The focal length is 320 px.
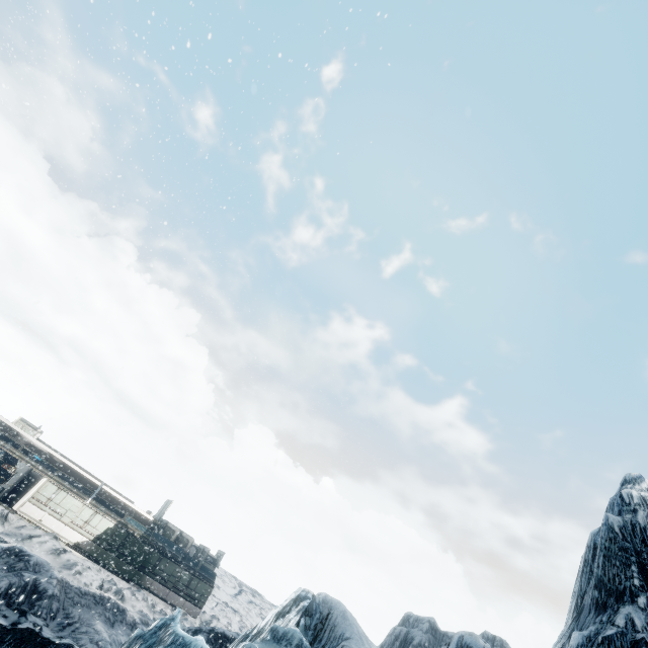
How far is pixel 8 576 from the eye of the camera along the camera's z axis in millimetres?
14023

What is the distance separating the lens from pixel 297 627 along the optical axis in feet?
21.9

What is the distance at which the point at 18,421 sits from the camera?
32188mm

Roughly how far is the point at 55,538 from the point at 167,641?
83.1ft

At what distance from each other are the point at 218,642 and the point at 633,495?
87.2ft

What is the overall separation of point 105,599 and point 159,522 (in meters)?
19.0

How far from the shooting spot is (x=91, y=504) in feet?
94.7

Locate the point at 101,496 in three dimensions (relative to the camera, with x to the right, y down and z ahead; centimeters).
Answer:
(-2114, 1642, 3081)

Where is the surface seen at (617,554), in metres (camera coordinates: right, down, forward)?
(14.57, 11.45, 16.11)

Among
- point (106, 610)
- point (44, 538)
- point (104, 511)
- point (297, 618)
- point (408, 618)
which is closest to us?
point (297, 618)

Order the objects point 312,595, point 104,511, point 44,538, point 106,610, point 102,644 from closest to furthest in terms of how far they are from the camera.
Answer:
point 312,595
point 102,644
point 106,610
point 44,538
point 104,511

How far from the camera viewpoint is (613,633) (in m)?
13.3

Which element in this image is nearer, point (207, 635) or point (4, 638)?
point (4, 638)

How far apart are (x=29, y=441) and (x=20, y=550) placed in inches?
736

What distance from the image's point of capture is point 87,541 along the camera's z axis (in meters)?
27.6

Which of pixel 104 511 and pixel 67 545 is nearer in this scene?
pixel 67 545

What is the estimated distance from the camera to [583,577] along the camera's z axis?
57.6 feet

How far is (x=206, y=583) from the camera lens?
31.0 metres

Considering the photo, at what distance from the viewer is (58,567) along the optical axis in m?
22.4

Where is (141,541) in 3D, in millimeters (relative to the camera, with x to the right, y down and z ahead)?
(-16649, 19785, 29516)

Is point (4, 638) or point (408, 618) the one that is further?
point (408, 618)

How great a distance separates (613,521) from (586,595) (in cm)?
399

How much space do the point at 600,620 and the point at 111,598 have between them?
23.3 meters
